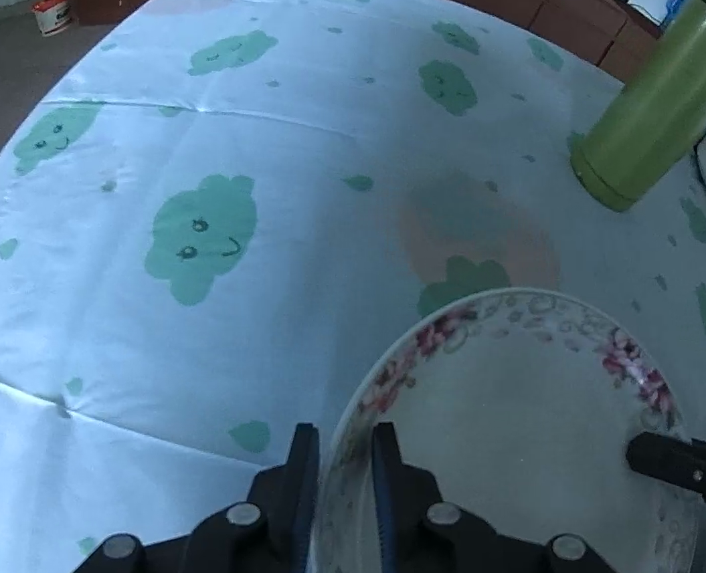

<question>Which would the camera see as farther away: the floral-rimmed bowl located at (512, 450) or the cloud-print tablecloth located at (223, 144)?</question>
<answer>The cloud-print tablecloth, it's more distant.</answer>
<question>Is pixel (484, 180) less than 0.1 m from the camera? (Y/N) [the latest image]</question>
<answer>N</answer>
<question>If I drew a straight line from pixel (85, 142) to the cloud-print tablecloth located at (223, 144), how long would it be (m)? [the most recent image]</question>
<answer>I get 0.081 m.</answer>
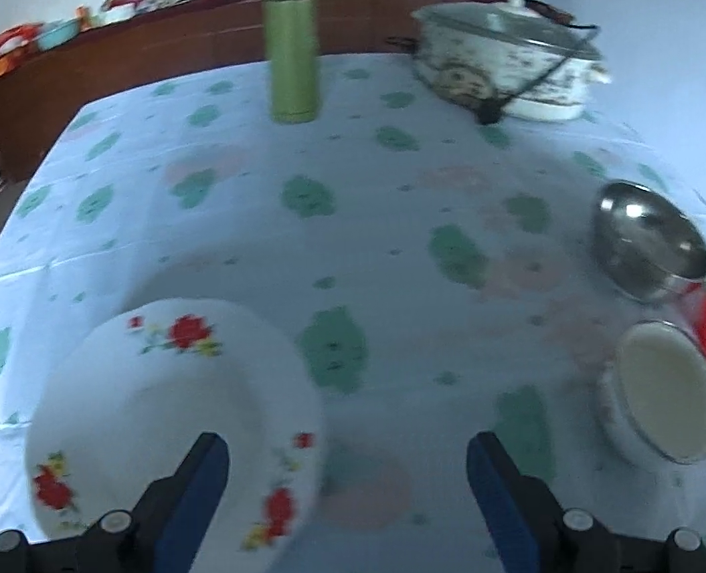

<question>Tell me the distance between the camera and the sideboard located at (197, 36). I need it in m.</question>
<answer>Close to 1.735 m.</answer>
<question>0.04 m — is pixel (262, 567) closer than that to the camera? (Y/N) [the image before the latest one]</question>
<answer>N</answer>
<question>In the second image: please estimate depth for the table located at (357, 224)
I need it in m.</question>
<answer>0.349 m from the camera.</answer>
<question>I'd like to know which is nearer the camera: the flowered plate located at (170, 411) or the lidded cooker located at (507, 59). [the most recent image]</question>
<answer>The flowered plate is closest.</answer>
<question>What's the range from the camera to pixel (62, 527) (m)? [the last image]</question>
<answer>I'd estimate 0.146 m.</answer>
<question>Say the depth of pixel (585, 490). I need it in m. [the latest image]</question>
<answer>I'd say 0.200 m.</answer>
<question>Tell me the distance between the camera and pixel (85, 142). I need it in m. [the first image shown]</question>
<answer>Estimated at 0.179 m.</answer>
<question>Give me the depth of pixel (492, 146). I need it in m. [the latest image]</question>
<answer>The depth is 0.453 m.</answer>
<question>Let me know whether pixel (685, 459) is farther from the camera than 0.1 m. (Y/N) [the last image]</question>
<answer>Y</answer>
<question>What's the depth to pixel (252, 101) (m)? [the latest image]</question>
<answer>About 0.530 m.</answer>
